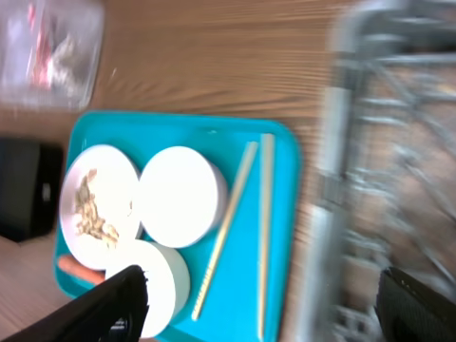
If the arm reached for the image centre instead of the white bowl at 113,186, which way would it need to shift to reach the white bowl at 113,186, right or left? Left.
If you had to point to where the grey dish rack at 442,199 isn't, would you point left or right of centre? Left.
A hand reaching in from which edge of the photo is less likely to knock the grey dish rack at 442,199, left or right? Left.
